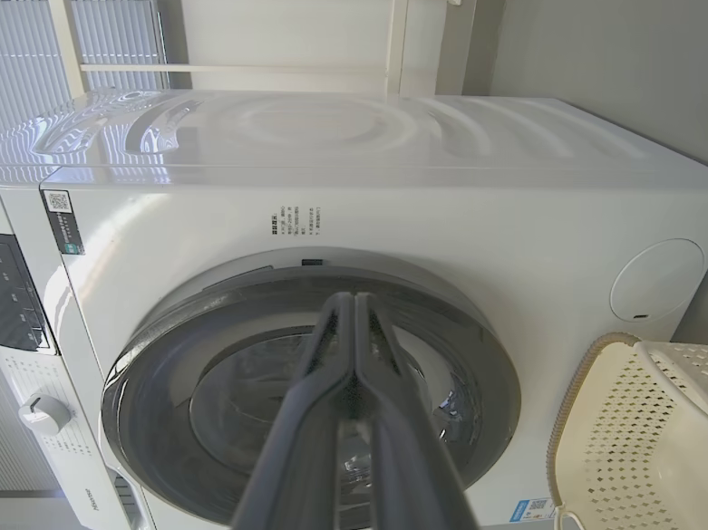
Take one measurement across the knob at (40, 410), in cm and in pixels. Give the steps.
True size ≈ 5.0 cm
Edges: (28, 399), (59, 429)
Apparent size = sqrt((59 - 28)^2 + (429 - 399)^2) = 43 px
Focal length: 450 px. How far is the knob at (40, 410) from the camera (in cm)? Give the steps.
Depth = focal length * true size / apparent size = 450 * 5.0 / 43 = 52.3 cm
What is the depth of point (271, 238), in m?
0.408
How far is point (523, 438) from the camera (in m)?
0.572
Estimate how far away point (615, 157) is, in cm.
46.5
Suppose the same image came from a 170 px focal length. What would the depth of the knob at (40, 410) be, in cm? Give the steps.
Depth = focal length * true size / apparent size = 170 * 5.0 / 43 = 19.8 cm
